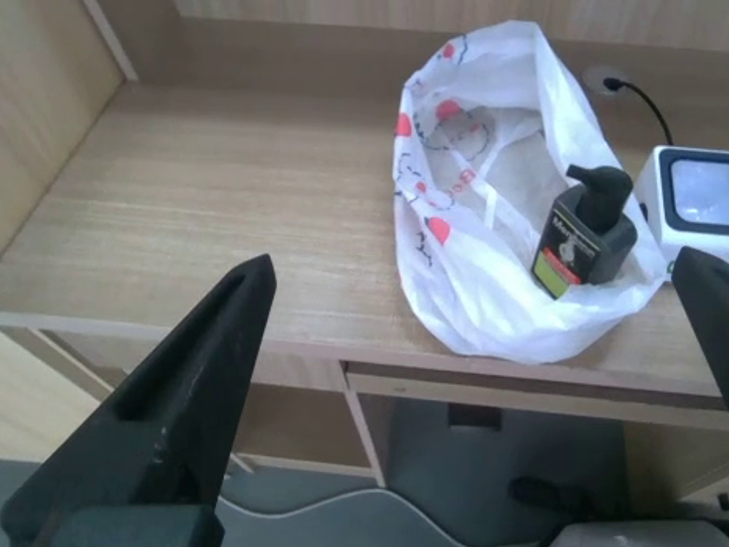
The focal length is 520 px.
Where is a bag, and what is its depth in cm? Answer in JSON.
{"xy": [495, 124], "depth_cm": 56.2}
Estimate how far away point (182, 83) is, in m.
0.606
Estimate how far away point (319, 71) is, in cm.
62.4
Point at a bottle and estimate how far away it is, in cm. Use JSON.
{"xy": [588, 233], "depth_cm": 37.5}
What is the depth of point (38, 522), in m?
0.066
